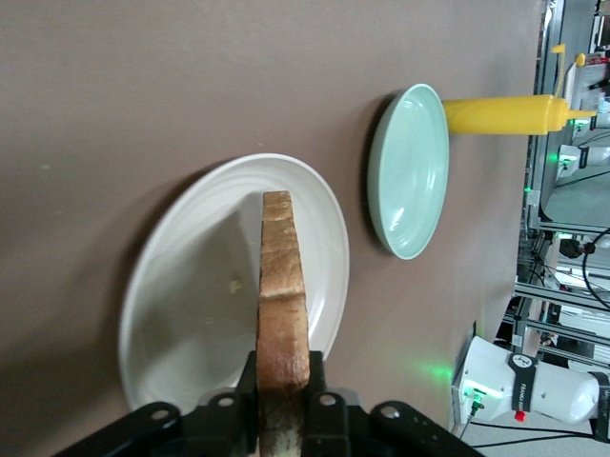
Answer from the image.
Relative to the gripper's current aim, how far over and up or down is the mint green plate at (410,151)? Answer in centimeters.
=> The end effector points straight at the mint green plate after shifting 13.2 centimetres to the right and 13.4 centimetres up.
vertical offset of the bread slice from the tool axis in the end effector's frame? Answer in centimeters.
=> For the arm to point straight at the bread slice, its up/down shift in the gripper's own frame is 2.8 centimetres up.
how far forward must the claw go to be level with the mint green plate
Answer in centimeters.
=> The axial distance from the jaws to the mint green plate is 29.0 centimetres.
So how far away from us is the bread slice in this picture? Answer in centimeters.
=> Relative to the camera, the bread slice sits at a depth of 12.6 centimetres.
